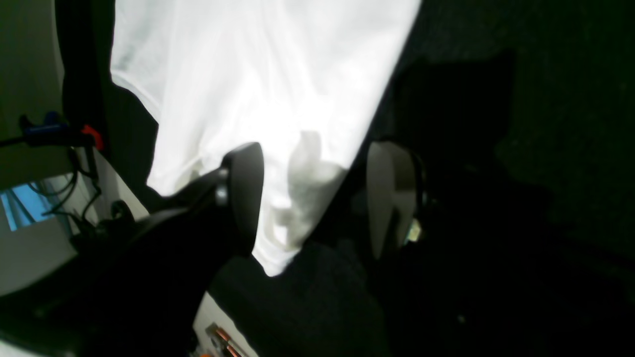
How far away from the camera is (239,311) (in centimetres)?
28.4

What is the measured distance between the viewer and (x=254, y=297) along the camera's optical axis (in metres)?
0.253

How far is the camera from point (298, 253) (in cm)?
18.9

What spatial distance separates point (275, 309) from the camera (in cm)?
23.6

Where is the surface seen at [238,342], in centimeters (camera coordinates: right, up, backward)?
(-9.8, -18.9, -31.3)

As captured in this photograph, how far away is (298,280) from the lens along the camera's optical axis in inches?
7.95

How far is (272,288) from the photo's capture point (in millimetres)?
229

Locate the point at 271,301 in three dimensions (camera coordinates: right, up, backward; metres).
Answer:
(-0.045, -0.105, -0.235)

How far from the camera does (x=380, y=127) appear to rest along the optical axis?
5.09 inches

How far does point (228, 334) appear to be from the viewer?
32.7 centimetres

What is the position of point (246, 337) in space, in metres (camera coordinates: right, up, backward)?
(-0.085, -0.173, -0.296)

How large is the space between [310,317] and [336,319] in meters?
0.027

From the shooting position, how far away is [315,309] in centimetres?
20.0
